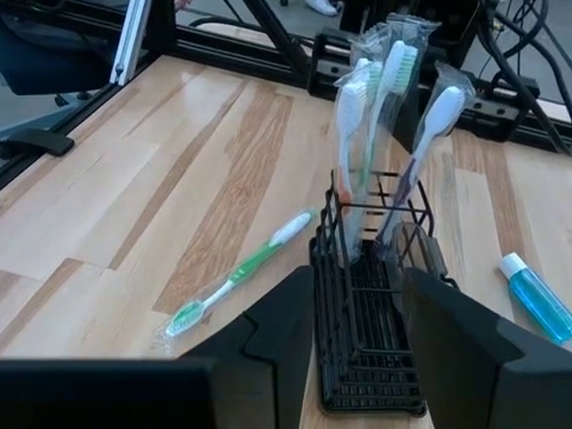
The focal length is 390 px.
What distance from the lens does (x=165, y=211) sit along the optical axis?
0.390 meters

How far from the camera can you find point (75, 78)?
1212 mm

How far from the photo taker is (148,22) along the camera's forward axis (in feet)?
1.900

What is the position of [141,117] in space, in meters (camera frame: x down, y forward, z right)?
(-0.119, 0.492, -0.176)

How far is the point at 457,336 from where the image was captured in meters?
0.068

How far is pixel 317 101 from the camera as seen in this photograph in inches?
22.42

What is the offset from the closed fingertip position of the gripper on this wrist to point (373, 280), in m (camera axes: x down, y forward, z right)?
(0.040, 0.232, 0.058)

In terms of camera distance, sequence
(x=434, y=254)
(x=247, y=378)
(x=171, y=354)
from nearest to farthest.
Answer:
(x=247, y=378) < (x=434, y=254) < (x=171, y=354)

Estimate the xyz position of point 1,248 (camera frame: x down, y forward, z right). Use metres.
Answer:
(0.028, 0.343, -0.235)

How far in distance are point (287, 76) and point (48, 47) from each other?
95.5cm

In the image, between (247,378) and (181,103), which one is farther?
(181,103)

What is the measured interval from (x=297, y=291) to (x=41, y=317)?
0.291m

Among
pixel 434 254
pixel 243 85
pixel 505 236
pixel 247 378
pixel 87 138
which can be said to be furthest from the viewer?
pixel 243 85

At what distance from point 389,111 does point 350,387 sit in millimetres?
199

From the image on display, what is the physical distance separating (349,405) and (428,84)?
0.818 ft

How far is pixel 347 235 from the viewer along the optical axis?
1.007 feet

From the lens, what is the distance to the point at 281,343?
64 millimetres

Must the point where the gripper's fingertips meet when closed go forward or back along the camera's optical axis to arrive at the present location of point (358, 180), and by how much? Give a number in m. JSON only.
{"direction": "forward", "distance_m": 0.179}

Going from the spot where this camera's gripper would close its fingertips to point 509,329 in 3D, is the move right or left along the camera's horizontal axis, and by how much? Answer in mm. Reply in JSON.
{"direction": "right", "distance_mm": 19}

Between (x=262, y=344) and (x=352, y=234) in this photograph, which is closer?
(x=262, y=344)

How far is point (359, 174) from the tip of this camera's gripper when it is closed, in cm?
18.7

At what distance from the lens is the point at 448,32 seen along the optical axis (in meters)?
0.291

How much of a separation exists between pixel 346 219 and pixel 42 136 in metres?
0.345

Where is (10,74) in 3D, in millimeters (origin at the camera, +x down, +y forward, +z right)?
(-397, 1169, -777)

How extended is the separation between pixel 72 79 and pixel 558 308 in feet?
4.390

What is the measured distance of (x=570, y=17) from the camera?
14.468 feet

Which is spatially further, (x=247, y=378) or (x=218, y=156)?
(x=218, y=156)
